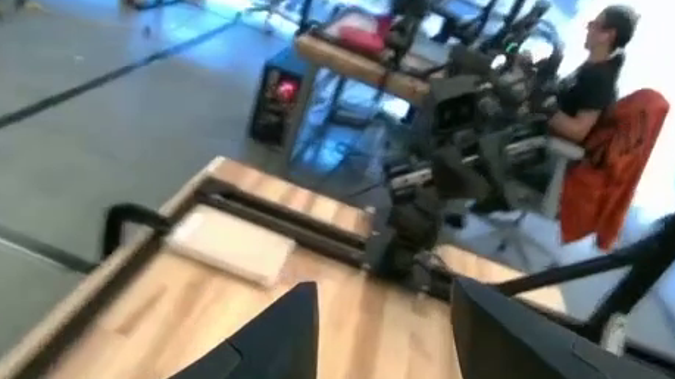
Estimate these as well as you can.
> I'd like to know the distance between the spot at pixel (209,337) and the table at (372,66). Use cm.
approx. 165.4cm
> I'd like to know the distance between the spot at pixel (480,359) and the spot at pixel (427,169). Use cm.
approx. 44.9cm
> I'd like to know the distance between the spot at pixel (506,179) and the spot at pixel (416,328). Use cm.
approx. 34.9cm
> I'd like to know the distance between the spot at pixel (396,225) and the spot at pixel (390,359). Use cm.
approx. 21.9cm
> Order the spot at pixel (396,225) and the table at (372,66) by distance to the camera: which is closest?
the spot at pixel (396,225)
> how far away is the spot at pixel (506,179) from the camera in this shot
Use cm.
approx. 50.5cm
